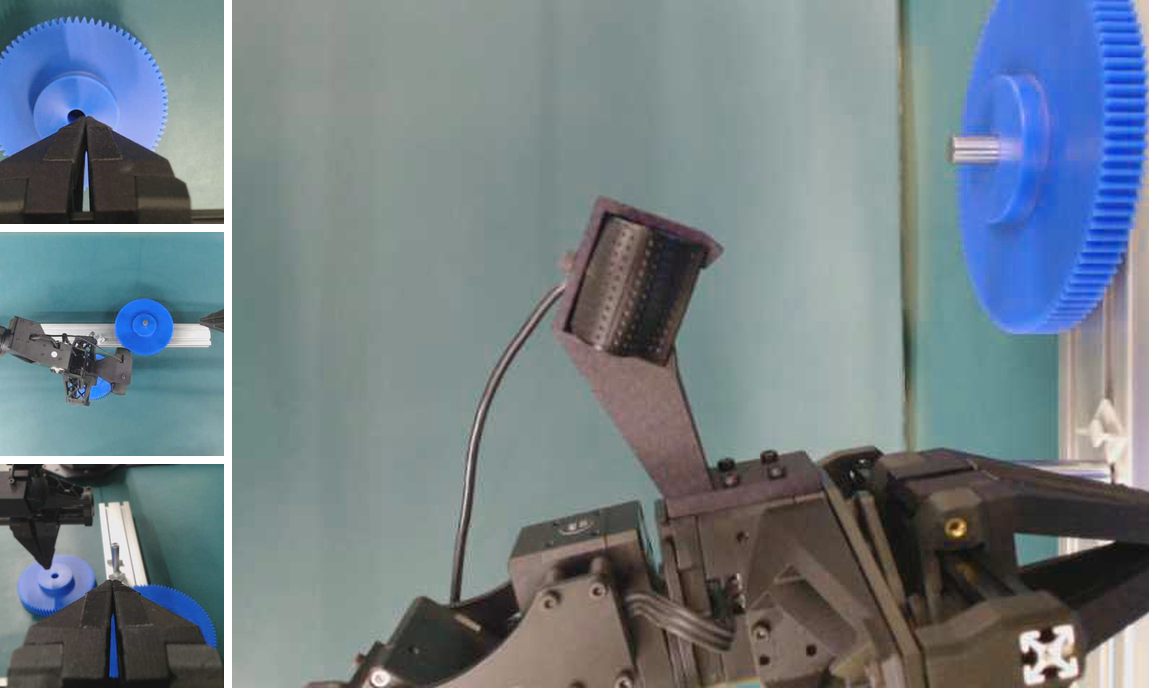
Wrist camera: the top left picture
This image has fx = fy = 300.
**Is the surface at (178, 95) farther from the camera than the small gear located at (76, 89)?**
yes

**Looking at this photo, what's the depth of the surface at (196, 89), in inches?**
about 8.7 in

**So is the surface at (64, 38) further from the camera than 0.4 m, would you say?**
no

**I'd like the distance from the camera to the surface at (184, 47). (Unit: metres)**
about 0.211 m

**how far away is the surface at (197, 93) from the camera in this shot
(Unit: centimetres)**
about 22.2 cm

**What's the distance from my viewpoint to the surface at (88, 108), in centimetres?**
about 19.7 cm

